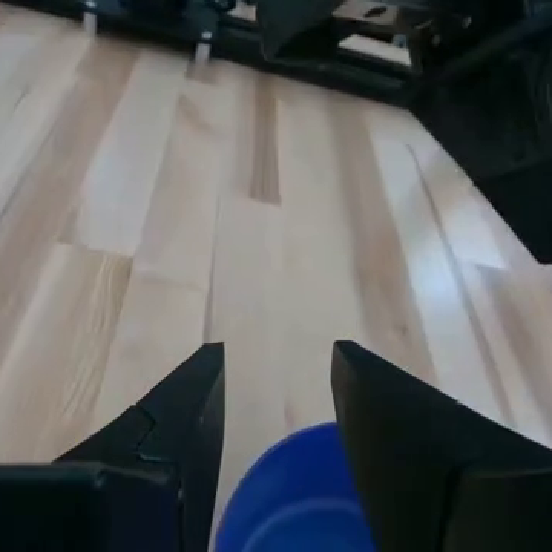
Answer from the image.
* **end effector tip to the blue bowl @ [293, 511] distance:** 0.131 metres.
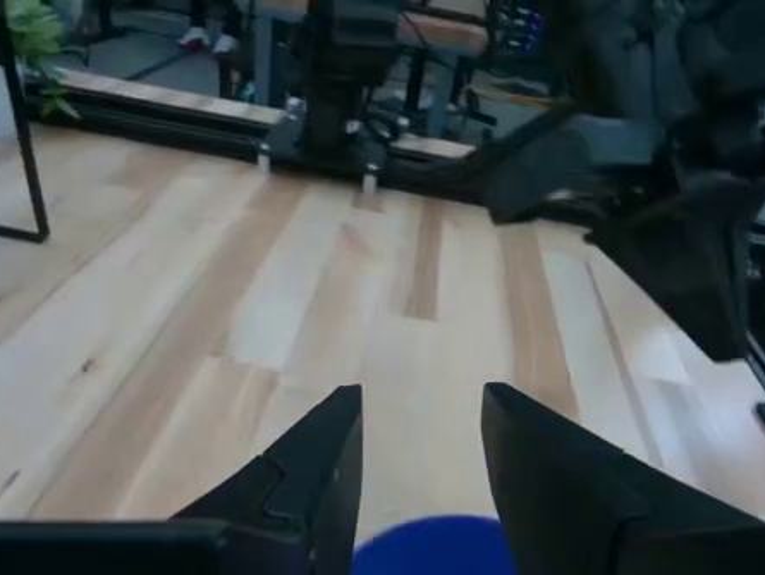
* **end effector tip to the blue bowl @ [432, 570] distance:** 0.137 metres.
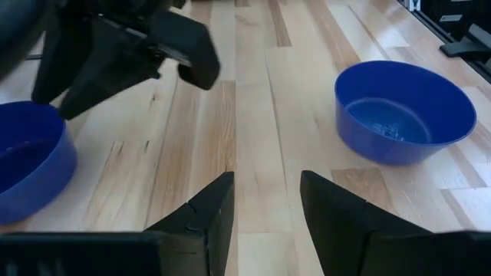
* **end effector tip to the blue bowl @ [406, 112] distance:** 0.252 metres.
